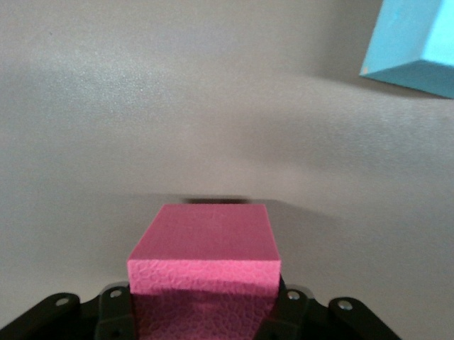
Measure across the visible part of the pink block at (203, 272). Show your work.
Real size ≈ 6.1 cm
Endpoints: (128, 272), (279, 272)
Apparent size = 279 - 128 = 151 px
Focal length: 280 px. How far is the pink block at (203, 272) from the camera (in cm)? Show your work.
Depth = focal length × real size / apparent size = 280 × 6.1 / 151 = 11.3 cm
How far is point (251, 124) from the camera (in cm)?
16.7
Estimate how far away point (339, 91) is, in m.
0.160
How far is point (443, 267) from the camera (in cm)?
18.1
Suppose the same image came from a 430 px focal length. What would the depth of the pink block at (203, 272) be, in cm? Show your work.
Depth = focal length × real size / apparent size = 430 × 6.1 / 151 = 17.4 cm
